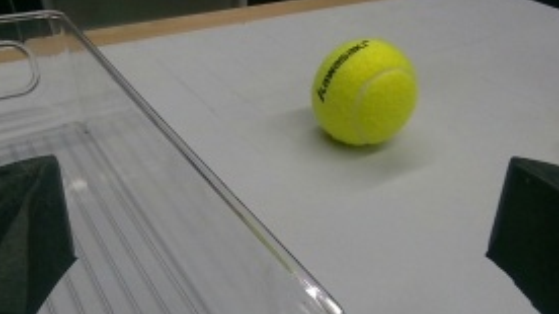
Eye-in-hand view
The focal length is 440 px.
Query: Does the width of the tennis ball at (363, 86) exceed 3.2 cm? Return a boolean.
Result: true
